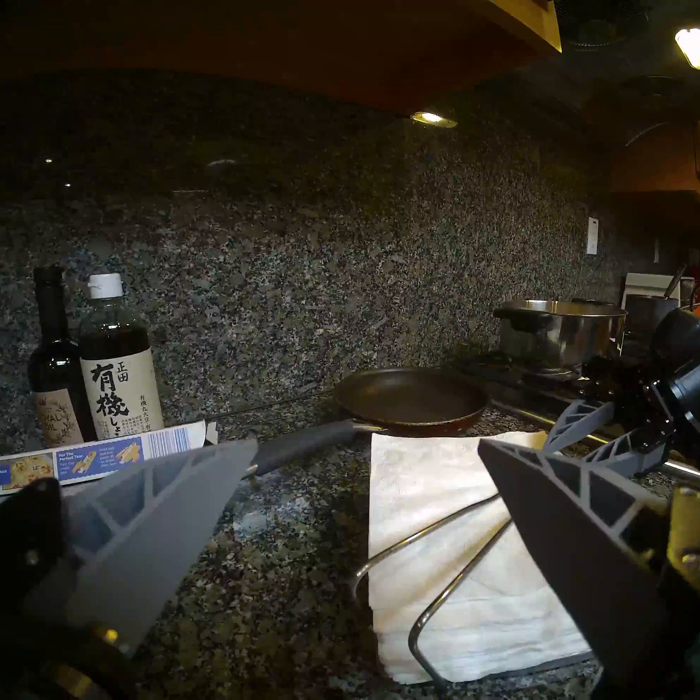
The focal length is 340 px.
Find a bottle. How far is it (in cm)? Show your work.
Position in the image: (114, 346)
Edges: (80, 360), (150, 348)
Apparent span = √((150 - 80)² + (360 - 348)²) = 71 px
Physical span ≈ 6.5 cm
Distance from the camera = focal length · physical span / apparent span = 340 · 6.5 / 71 = 31.1 cm
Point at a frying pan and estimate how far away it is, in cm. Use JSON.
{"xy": [412, 402], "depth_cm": 48.3}
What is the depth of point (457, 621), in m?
0.148
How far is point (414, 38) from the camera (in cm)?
34.0
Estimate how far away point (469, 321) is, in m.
0.736
